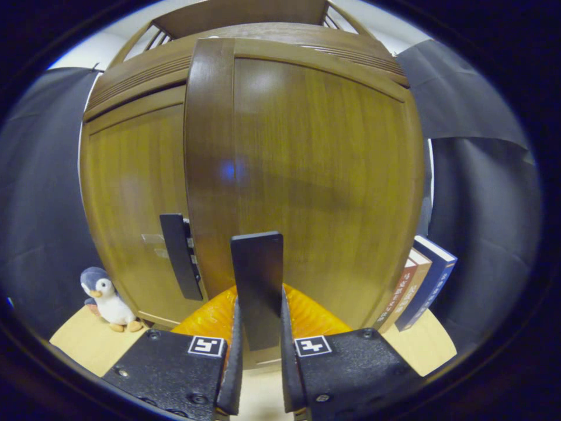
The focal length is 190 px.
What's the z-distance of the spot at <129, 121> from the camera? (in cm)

17

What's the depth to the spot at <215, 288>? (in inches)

6

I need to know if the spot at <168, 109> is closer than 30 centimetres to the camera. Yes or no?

yes

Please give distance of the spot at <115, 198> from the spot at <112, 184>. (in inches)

1

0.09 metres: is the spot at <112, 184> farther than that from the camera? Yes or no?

yes

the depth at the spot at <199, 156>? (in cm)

12

